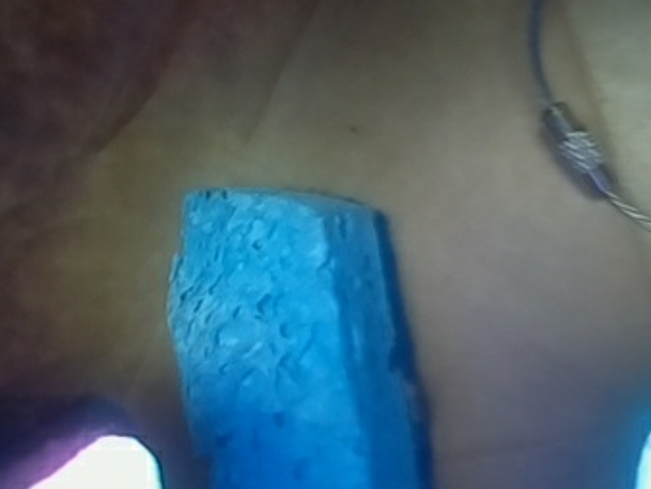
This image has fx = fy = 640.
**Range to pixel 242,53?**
around 101 mm

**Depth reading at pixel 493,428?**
around 85 mm

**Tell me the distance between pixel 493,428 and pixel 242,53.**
around 68 mm

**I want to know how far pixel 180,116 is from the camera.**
around 104 mm

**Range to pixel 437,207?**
around 88 mm

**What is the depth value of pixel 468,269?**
around 87 mm

